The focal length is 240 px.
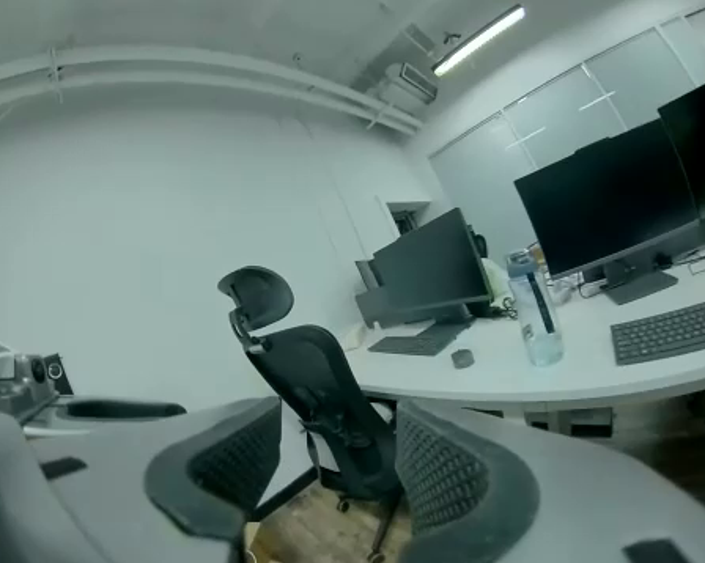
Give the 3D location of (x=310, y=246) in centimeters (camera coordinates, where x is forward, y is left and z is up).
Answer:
(177.1, 31.5, 27.0)

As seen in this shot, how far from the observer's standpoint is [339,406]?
704 mm

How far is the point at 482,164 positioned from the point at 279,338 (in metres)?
3.25

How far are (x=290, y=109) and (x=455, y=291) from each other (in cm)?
243.9

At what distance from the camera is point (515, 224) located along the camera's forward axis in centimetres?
261.2

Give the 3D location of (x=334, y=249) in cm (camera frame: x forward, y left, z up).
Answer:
(190.8, 14.6, 26.2)

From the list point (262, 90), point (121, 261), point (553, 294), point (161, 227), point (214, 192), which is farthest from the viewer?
point (262, 90)

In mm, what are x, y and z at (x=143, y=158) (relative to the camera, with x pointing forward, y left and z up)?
(1124, 1330, 811)

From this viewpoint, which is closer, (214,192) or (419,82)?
(214,192)

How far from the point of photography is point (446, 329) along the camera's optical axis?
3.085ft

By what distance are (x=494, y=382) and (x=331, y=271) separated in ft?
4.83

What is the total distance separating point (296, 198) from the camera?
1815 mm

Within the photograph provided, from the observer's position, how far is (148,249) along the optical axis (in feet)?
3.47

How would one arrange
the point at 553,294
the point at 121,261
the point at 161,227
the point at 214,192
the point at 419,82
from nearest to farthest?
the point at 553,294 → the point at 121,261 → the point at 161,227 → the point at 214,192 → the point at 419,82

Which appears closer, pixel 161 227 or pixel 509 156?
pixel 161 227

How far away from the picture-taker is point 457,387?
0.52 metres

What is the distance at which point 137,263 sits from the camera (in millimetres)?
1005

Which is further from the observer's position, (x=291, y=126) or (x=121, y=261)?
(x=291, y=126)

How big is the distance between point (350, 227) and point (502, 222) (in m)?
2.04

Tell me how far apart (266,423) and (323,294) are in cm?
165.1

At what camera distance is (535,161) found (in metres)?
2.25

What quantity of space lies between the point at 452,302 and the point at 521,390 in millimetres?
486

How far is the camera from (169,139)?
4.128 ft
